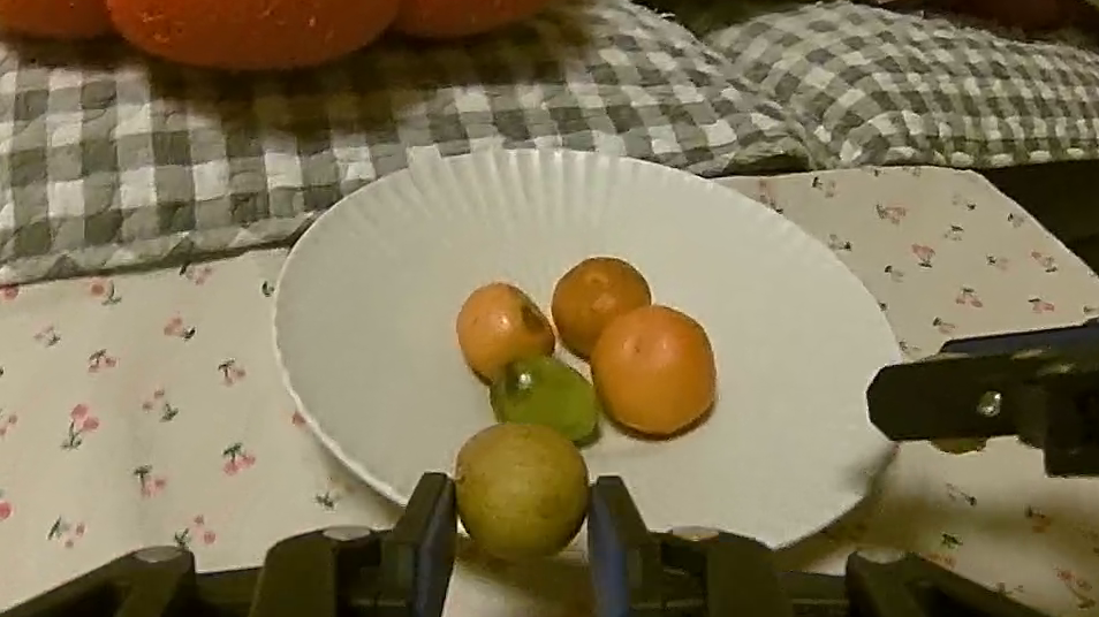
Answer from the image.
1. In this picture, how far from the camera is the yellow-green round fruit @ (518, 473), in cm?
14.3 cm
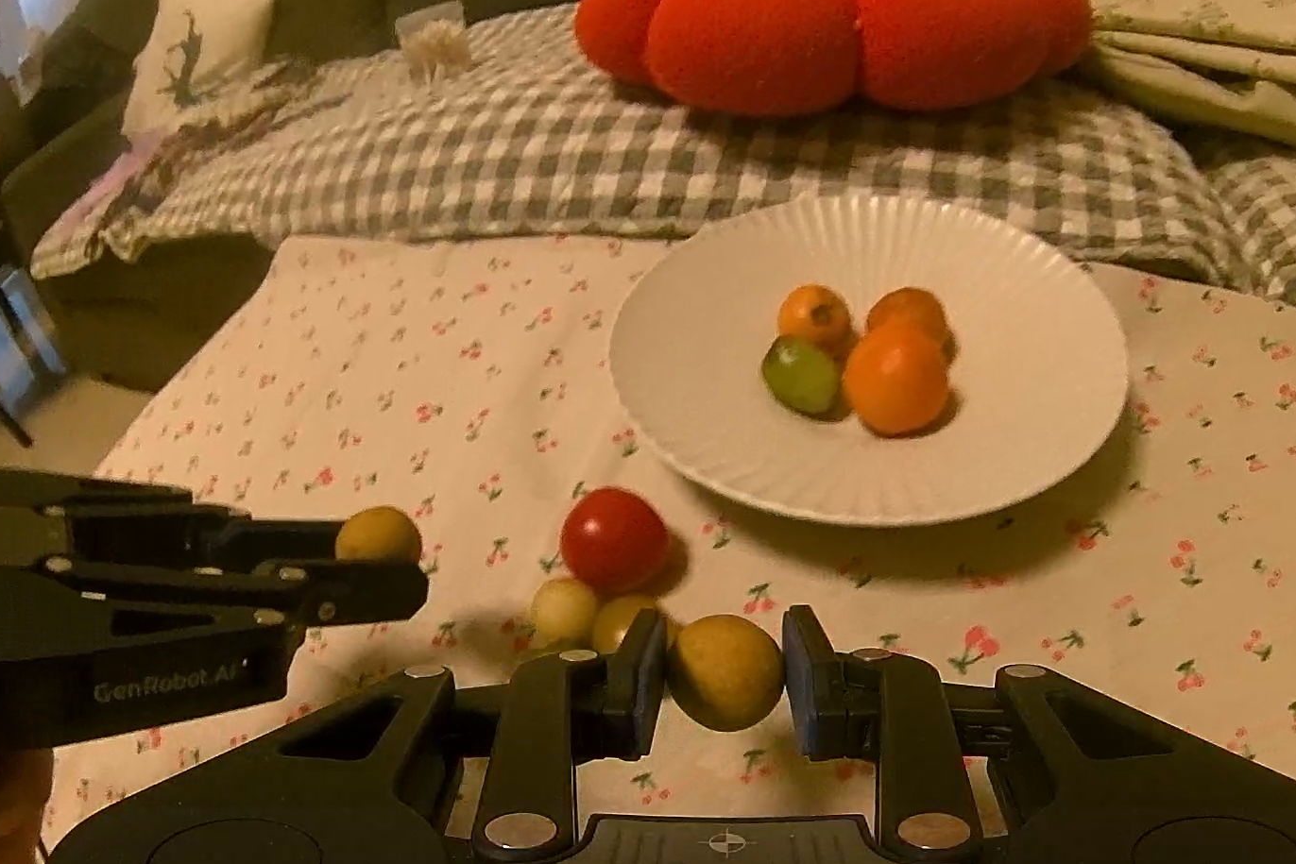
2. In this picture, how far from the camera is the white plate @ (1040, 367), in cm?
27.2 cm
